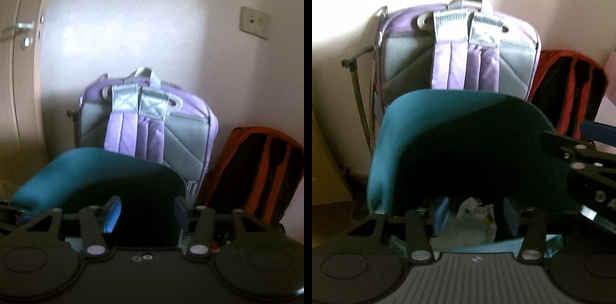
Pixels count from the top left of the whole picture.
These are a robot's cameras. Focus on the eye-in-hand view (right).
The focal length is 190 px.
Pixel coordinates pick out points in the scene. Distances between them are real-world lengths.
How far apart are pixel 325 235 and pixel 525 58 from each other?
3.300 feet

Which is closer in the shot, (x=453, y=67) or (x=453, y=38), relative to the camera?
(x=453, y=38)

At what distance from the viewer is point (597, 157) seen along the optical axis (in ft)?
0.281

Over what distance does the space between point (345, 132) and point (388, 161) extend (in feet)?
1.776

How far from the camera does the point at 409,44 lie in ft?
0.813

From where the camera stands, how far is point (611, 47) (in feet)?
1.284

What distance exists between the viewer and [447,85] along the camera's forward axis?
0.914 ft

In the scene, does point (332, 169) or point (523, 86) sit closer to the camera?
point (523, 86)

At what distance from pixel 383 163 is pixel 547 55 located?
453 millimetres

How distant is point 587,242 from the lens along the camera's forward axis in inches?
2.21

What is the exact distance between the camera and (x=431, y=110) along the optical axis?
11.27 inches

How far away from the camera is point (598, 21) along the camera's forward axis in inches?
13.39

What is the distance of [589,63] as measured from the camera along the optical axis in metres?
0.399

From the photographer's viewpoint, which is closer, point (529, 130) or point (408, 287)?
point (408, 287)

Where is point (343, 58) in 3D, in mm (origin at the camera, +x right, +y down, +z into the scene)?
(-356, -273, 413)

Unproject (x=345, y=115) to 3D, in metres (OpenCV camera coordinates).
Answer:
(-0.420, -0.130, 0.554)

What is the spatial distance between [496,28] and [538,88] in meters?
0.251
